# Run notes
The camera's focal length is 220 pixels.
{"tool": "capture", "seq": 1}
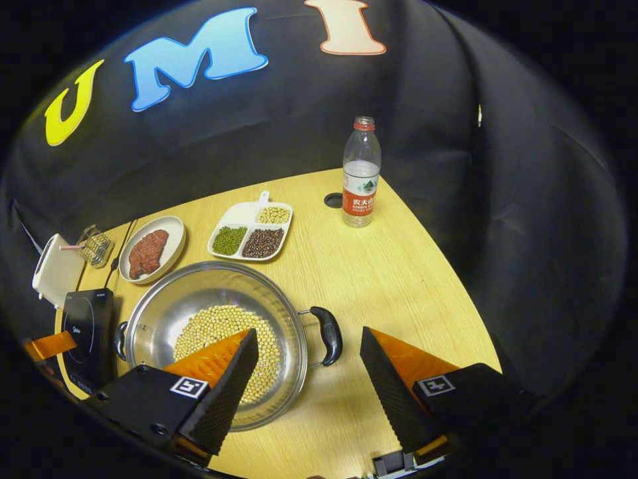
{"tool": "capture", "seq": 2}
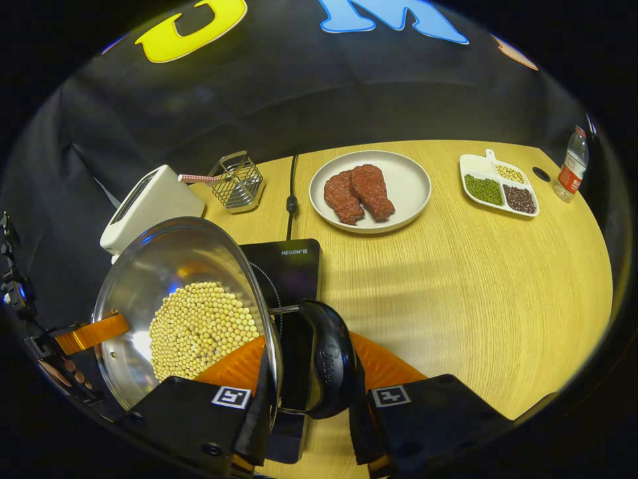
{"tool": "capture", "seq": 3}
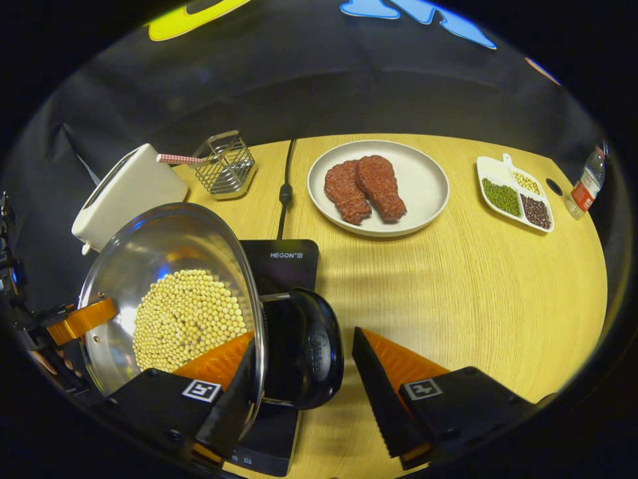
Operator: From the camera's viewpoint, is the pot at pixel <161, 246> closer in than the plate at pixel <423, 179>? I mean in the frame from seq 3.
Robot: yes
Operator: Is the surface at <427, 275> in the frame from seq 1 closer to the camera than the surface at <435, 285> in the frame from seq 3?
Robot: no
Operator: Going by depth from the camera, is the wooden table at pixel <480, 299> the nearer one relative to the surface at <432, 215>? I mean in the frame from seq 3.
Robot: yes
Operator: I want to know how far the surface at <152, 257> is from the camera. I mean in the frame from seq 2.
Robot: about 7.7 in
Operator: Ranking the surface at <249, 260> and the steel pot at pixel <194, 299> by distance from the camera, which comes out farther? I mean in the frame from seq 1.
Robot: the surface at <249, 260>
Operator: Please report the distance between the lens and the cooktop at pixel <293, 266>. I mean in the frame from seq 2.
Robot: about 9.4 in
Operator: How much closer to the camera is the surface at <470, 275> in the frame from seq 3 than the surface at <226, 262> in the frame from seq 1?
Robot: 3.4 in
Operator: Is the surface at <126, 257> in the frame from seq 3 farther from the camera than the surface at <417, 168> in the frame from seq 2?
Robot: no
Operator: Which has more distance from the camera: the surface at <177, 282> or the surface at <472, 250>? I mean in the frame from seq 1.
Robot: the surface at <472, 250>
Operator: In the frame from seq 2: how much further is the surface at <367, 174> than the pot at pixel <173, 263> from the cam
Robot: about 5.8 in
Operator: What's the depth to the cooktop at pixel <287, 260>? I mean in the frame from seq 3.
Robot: about 7.7 in
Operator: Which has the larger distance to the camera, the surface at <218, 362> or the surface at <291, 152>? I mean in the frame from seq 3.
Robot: the surface at <291, 152>
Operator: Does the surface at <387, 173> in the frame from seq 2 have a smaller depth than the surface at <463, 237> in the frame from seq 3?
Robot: no
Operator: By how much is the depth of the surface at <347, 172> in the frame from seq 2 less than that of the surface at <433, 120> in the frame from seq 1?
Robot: 4.6 in
